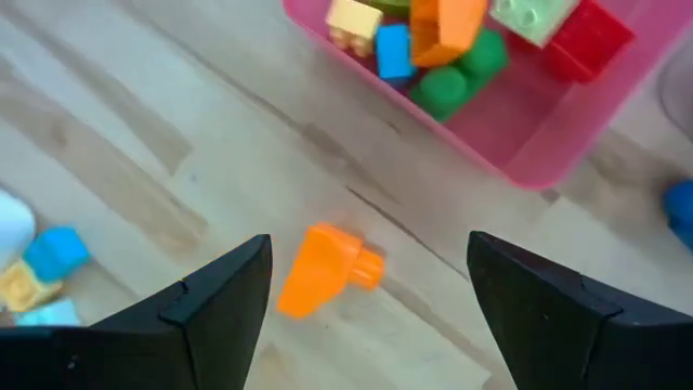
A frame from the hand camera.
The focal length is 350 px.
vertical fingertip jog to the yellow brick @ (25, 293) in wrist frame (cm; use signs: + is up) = -11.4
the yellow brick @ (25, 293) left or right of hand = left
